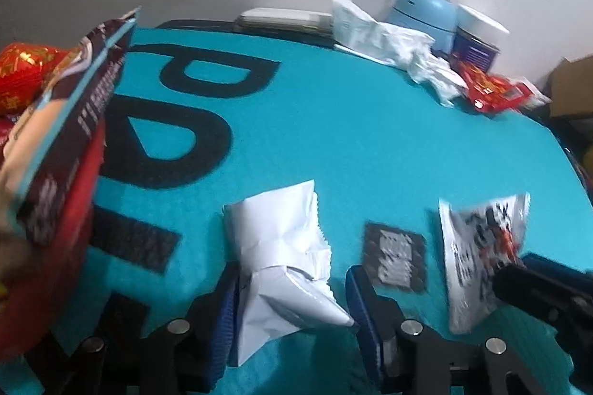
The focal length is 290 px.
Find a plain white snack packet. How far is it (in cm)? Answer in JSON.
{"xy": [284, 255], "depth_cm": 10.1}
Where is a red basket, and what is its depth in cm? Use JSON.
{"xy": [54, 255], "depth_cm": 6.2}
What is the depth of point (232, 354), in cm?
9.4
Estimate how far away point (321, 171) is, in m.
0.176
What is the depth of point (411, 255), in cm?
14.6
